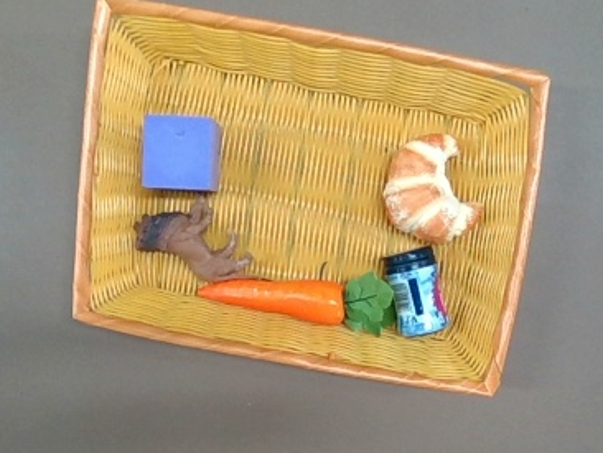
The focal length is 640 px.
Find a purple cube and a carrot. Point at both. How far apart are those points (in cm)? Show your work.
Purple cube: at (180, 144), depth ≈ 55.0 cm
Carrot: at (312, 300), depth ≈ 59.9 cm
Gap across the image ≈ 17.5 cm
Depth gap = 59.9 - 55.0 = 4.9 cm
Total distance = √(gap across the image² + depth gap²) = √(17.5² + 4.9²) = 18.2 cm
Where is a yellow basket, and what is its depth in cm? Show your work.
Position in the image: (315, 107)
Edges: (82, 159), (529, 236)
Size in pixels = √((529 - 82)² + (236 - 159)²) = 454 px
Physical size ≈ 39.4 cm
Depth = focal length × physical size / size in pixels = 640 × 39.4 / 454 = 55.5 cm
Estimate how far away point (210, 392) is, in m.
0.635
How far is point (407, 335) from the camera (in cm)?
59.8
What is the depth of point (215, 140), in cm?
55.8
